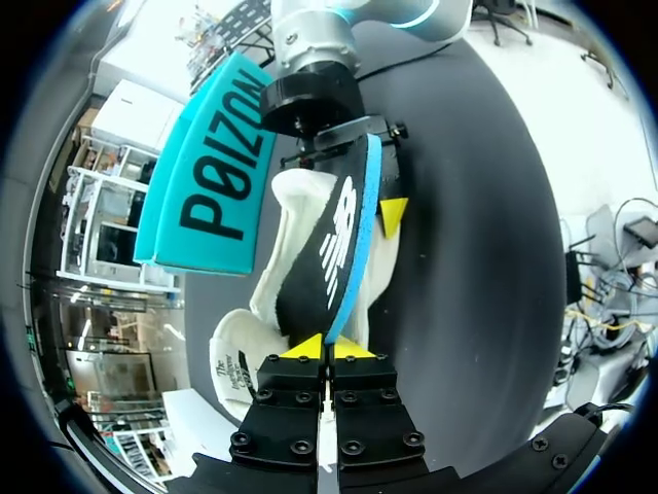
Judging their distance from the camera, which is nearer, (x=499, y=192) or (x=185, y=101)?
(x=499, y=192)

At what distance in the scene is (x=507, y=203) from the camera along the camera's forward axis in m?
0.155

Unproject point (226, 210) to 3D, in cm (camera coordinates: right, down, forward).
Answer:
(-14.7, -6.0, 28.2)

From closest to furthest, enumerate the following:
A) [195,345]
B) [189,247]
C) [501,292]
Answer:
[501,292], [189,247], [195,345]

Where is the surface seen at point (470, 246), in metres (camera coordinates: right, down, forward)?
(0.132, -0.006, 0.173)

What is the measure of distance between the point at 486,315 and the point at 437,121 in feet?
0.721

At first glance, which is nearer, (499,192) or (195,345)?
(499,192)

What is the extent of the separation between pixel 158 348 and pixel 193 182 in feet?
14.081

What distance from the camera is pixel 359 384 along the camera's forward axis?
0.247 feet

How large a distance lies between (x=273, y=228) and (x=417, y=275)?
0.211 metres

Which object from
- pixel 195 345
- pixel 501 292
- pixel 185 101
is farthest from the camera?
pixel 185 101

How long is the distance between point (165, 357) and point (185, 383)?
96.8 cm

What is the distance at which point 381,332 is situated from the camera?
0.205 metres

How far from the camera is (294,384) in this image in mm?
75

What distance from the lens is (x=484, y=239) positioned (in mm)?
166

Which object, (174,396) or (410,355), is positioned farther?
(174,396)

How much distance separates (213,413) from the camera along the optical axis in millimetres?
334

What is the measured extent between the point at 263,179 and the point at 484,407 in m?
0.433

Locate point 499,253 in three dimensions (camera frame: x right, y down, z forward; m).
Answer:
(0.156, 0.001, 0.156)

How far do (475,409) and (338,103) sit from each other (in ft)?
1.007

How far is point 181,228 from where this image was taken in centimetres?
22.5

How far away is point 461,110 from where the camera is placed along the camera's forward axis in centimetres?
18.7

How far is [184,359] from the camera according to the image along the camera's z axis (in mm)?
2066
